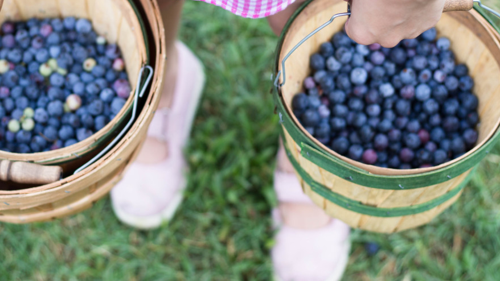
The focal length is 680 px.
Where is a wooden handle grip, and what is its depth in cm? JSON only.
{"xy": [6, 169], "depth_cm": 51.1}
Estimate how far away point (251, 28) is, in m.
0.862
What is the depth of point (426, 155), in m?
0.599
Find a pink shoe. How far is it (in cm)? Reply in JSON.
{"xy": [167, 174], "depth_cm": 75.7}
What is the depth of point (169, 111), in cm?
76.6
